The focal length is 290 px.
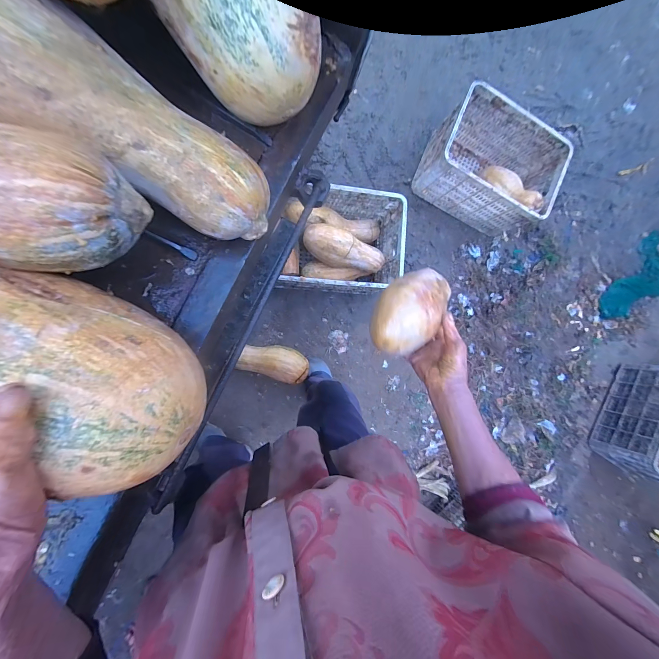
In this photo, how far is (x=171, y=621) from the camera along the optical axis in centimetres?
21.5

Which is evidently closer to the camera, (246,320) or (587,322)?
(246,320)

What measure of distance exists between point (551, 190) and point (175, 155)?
1.523 m

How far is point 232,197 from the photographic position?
0.254 metres

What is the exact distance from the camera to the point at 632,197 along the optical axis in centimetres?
164.0

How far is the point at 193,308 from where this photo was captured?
12.65 inches

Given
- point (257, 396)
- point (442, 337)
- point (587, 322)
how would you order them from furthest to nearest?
1. point (587, 322)
2. point (257, 396)
3. point (442, 337)

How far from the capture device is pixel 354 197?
108.0cm

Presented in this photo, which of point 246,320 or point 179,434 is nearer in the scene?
point 179,434

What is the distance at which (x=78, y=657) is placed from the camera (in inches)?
8.73

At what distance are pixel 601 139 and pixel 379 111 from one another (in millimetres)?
1315

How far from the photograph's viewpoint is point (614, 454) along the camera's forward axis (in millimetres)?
1580

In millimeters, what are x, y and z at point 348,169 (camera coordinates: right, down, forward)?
(84, -721, 1308)

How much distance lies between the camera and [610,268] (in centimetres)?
161.3

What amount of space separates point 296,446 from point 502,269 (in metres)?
1.486

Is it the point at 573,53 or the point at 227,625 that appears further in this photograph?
the point at 573,53

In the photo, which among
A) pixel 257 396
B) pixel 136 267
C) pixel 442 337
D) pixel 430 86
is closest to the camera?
pixel 136 267

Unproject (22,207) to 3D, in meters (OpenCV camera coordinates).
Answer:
(-0.180, -0.072, 0.170)

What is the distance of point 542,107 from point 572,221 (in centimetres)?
59.2

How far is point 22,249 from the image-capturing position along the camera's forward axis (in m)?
0.184

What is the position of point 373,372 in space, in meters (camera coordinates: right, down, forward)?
(0.206, 0.203, 1.372)

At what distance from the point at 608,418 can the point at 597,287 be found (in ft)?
2.317

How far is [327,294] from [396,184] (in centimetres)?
61.5
